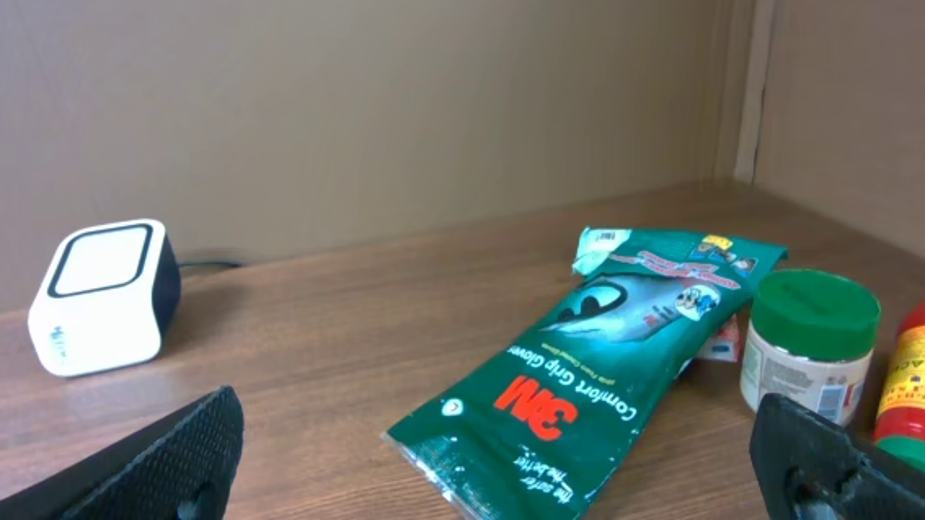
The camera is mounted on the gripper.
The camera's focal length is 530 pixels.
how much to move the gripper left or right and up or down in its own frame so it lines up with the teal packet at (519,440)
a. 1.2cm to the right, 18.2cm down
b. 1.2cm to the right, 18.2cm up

a. 1.2cm to the right, 18.2cm down

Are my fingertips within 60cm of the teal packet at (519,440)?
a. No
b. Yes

b. Yes

